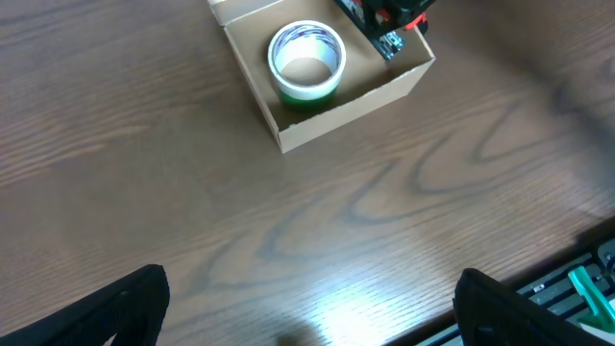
Which way should you move, and how far in each direction, so you point directly at the white tape roll? In centimetres, please.

0.5cm left and 5.2cm up

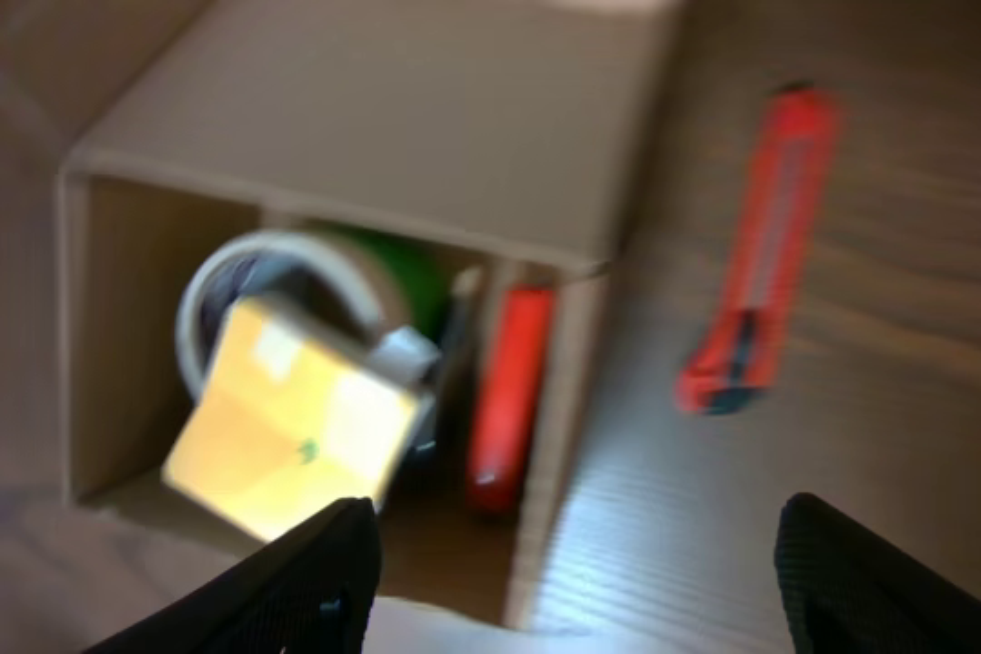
Which way should you move, and how far in each direction, so you point directly at the white tape roll? In centimetres, please.

9.8cm left and 0.4cm up

